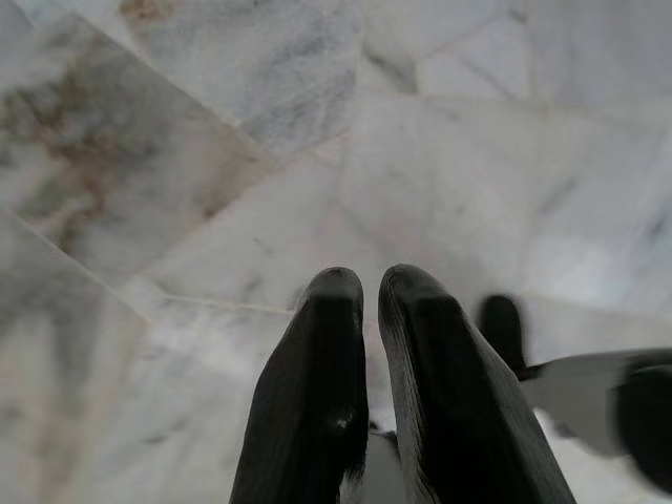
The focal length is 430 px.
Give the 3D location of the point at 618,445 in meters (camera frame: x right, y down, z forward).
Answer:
(0.220, 0.152, 0.337)

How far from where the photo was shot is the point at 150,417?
65.3cm

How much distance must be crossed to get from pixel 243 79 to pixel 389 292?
720 mm

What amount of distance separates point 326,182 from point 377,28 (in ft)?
0.947

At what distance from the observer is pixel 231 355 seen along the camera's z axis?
665mm

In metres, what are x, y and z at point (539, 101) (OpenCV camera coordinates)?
(0.342, -0.264, 0.733)

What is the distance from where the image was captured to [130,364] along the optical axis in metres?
0.660

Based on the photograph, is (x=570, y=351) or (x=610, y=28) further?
(x=610, y=28)

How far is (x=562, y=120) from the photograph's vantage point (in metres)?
0.731

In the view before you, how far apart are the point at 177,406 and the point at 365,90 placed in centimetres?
59.2

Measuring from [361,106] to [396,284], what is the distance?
0.679 metres

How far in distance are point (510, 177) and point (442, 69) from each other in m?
0.219

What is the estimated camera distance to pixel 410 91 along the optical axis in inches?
28.37

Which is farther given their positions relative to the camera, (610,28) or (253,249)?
(610,28)

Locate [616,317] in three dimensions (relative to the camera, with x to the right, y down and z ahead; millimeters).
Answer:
(447, 103, 689)

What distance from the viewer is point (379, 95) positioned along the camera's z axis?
2.356 feet

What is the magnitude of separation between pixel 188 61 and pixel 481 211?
55.3 centimetres

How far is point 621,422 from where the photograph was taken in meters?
0.337

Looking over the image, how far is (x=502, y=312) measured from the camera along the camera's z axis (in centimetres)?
66.7

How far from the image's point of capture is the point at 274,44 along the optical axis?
72.5 cm
